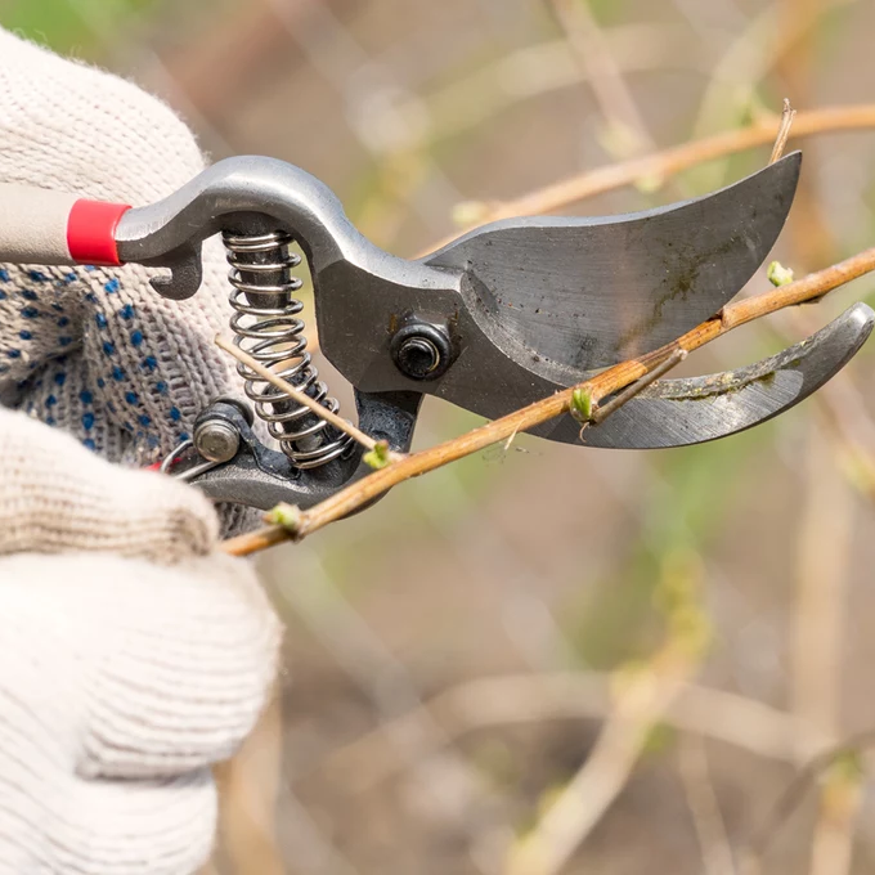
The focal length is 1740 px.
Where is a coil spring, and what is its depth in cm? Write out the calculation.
Location: (279, 346)
Edge pixels: (247, 236), (310, 466)
Size in the image = √((310 - 247)² + (466 - 236)²) = 238 px
True size ≈ 3.7 cm
Distance = focal length · true size / size in the image = 1740 · 3.7 / 238 = 27.1 cm
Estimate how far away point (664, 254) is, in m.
0.254
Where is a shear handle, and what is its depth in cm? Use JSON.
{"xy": [30, 224], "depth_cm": 26.2}
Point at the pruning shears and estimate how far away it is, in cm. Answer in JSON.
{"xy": [429, 312], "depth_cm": 26.7}
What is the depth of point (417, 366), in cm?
26.9
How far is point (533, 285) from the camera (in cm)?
26.4
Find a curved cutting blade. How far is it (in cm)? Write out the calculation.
Location: (623, 270)
Edge pixels: (481, 305), (781, 228)
Size in the image = √((781 - 481)² + (305 - 228)²) = 310 px
True size ≈ 4.6 cm
Distance = focal length · true size / size in the image = 1740 · 4.6 / 310 = 25.8 cm
